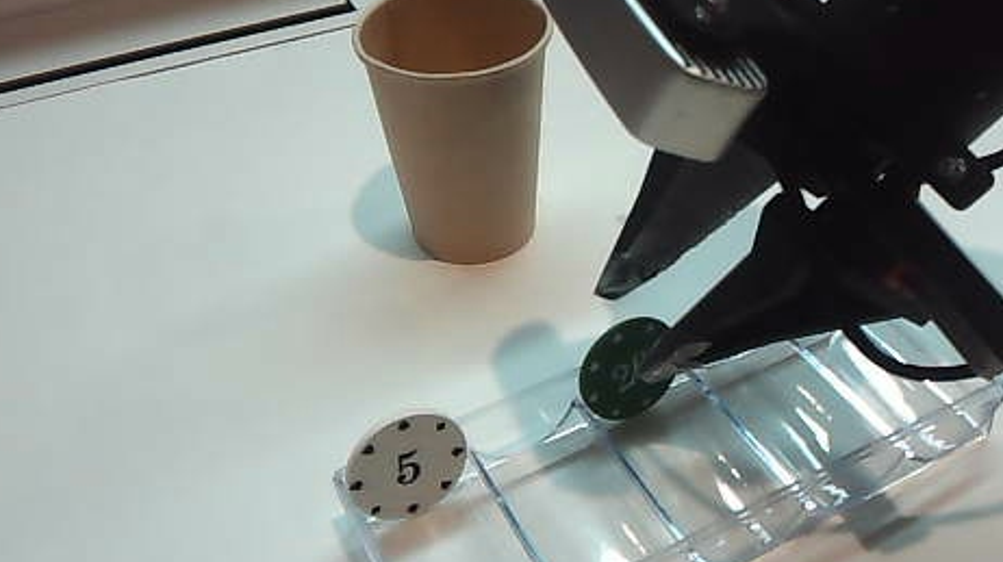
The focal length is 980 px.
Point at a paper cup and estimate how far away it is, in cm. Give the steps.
Pixel: (454, 116)
Edges: (381, 123), (539, 123)
Apparent span = 539 − 381 = 158 px
Physical span ≈ 5.9 cm
Distance = focal length × physical span / apparent span = 980 × 5.9 / 158 = 36.6 cm
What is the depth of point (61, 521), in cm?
31.3
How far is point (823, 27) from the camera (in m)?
0.254
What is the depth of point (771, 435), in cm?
33.3
